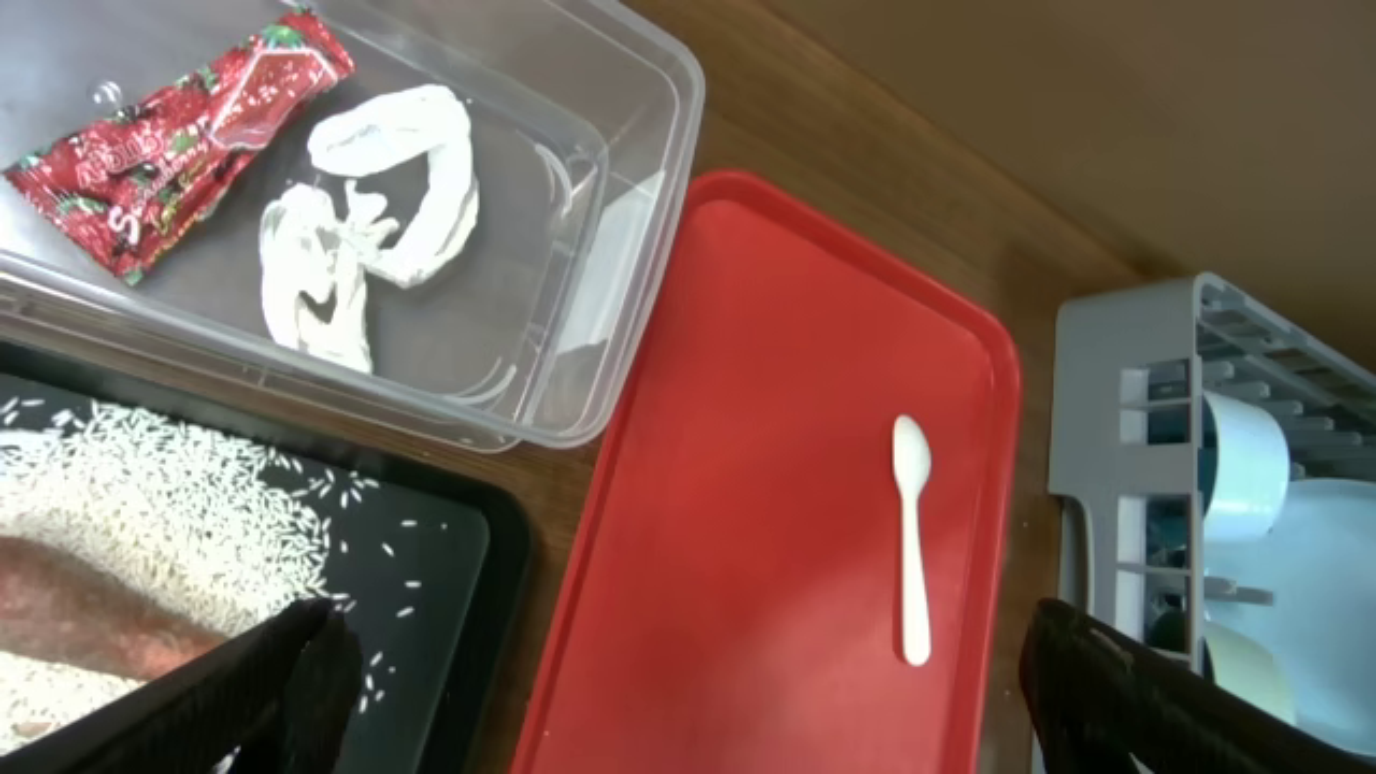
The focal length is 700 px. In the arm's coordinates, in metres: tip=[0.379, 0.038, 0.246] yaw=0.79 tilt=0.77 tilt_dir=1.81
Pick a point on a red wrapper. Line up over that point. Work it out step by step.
Red wrapper: at (132, 179)
Going straight down, the gripper lands at: (431, 549)
Gap right in the image ≈ -0.127 m
Gap up in the image ≈ 0.146 m
Image right, in the arm's axes = (cos(yaw), sin(yaw)) = (cos(0.79), sin(0.79)) = (0.704, 0.710)
Image up, in the arm's axes = (-sin(yaw), cos(yaw)) = (-0.710, 0.704)
Move = gap right · image right + gap up · image up = -0.127 · (0.704, 0.710) + 0.146 · (-0.710, 0.704) = (-0.193, 0.013) m
Target = tip + move = (0.379, 0.038) + (-0.193, 0.013) = (0.186, 0.051) m
Distance to move = √((-0.193)² + 0.013²) = 0.193 m
Lined up to begin with (within 0.02 m)? 0.193 ≥ 0.02, so no
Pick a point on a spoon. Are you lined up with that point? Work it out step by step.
Spoon: at (910, 441)
Going straight down, the gripper lands at: (431, 549)
Gap right in the image ≈ 0.294 m
Gap up in the image ≈ 0.067 m
Image right, in the arm's axes = (cos(yaw), sin(yaw)) = (cos(0.79), sin(0.79)) = (0.704, 0.710)
Image up, in the arm's axes = (-sin(yaw), cos(yaw)) = (-0.710, 0.704)
Move = gap right · image right + gap up · image up = 0.294 · (0.704, 0.710) + 0.067 · (-0.710, 0.704) = (0.159, 0.256) m
Target = tip + move = (0.379, 0.038) + (0.159, 0.256) = (0.538, 0.294) m
Distance to move = √(0.159² + 0.256²) = 0.301 m
Lined up (within 0.02 m)? 0.301 ≥ 0.02, so no
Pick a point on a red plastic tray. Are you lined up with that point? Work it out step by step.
Red plastic tray: at (723, 667)
Going straight down, the gripper lands at: (431, 549)
Gap right in the image ≈ 0.157 m
Gap up in the image ≈ -0.064 m
Image right, in the arm's axes = (cos(yaw), sin(yaw)) = (cos(0.79), sin(0.79)) = (0.704, 0.710)
Image up, in the arm's axes = (-sin(yaw), cos(yaw)) = (-0.710, 0.704)
Move = gap right · image right + gap up · image up = 0.157 · (0.704, 0.710) + (-0.064) · (-0.710, 0.704) = (0.156, 0.066) m
Target = tip + move = (0.379, 0.038) + (0.156, 0.066) = (0.535, 0.104) m
Distance to move = √(0.156² + 0.066²) = 0.169 m
Lined up (within 0.02 m)? 0.169 ≥ 0.02, so no
